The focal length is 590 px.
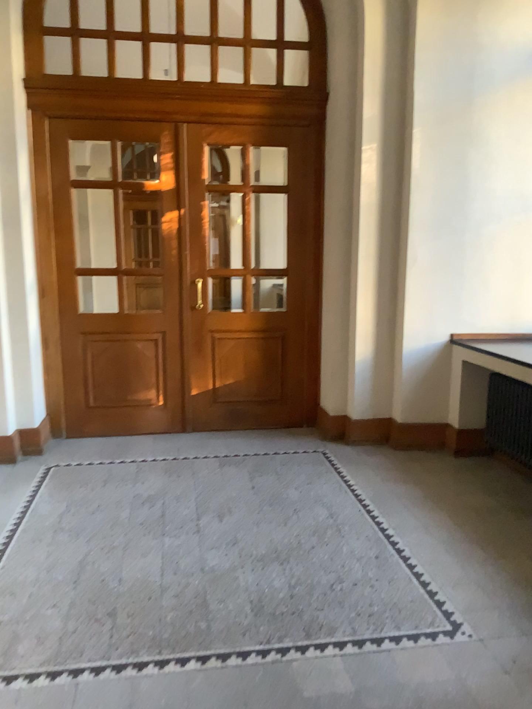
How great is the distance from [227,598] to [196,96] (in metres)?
3.79

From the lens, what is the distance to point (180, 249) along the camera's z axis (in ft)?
16.3

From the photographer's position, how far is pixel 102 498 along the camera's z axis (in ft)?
12.4

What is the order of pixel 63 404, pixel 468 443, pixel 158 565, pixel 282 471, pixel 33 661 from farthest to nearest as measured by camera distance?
pixel 63 404 → pixel 468 443 → pixel 282 471 → pixel 158 565 → pixel 33 661

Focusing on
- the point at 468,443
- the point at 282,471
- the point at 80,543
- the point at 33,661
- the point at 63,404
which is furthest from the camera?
the point at 63,404

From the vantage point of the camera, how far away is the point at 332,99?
4777 millimetres

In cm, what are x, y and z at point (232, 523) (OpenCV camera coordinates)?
(-19, 104, 346)

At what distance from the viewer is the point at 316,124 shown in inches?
195

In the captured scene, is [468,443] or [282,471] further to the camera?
[468,443]

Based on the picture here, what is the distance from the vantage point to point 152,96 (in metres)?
4.70

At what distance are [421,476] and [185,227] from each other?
8.94ft

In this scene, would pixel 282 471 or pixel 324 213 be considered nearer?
pixel 282 471

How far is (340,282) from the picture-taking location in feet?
15.9

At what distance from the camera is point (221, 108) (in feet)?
15.8

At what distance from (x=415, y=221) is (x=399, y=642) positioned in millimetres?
3133

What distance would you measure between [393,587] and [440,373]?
227cm

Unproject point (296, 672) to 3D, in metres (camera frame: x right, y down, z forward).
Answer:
(0.12, 1.23, 2.22)

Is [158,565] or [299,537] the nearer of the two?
[158,565]

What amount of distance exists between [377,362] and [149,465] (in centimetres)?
199

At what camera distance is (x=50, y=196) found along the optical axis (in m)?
4.73

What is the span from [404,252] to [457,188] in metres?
0.61

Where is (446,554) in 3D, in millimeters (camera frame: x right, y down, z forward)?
(958, 1096, 3121)

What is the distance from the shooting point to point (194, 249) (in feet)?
16.4
